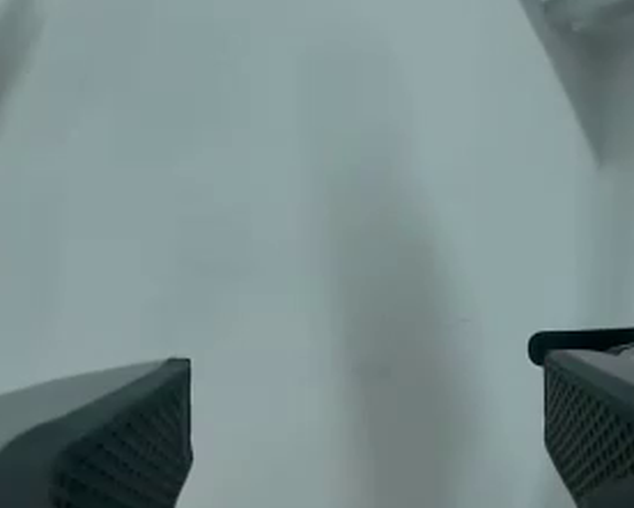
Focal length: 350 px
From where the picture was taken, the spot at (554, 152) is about 0.811 m away.
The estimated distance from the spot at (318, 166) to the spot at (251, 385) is 0.378 m.
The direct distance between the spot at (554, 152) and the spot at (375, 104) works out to 0.608 m.
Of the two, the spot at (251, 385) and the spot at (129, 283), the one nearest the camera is the spot at (129, 283).
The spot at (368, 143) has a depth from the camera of 0.602 m.
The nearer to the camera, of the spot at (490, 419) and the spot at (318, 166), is the spot at (318, 166).
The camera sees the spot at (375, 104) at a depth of 0.602 m.
